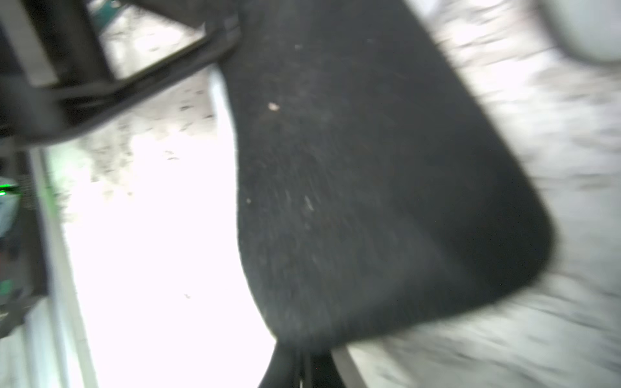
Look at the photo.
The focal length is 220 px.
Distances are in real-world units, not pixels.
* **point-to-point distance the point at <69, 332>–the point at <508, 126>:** 28.5 cm
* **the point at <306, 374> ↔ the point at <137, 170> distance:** 17.7 cm
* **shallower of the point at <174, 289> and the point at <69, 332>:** The point at <174, 289>
